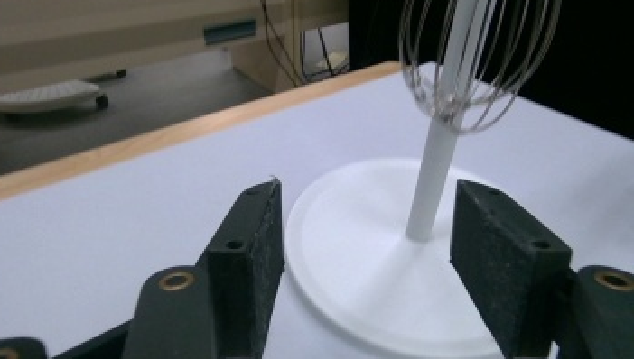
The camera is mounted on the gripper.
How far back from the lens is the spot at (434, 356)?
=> 0.224m
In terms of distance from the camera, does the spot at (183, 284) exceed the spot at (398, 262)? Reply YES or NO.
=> NO
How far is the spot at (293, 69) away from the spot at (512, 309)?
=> 1.697m
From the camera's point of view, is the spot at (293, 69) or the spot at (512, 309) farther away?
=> the spot at (293, 69)
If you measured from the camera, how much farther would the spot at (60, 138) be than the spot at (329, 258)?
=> 1.244m
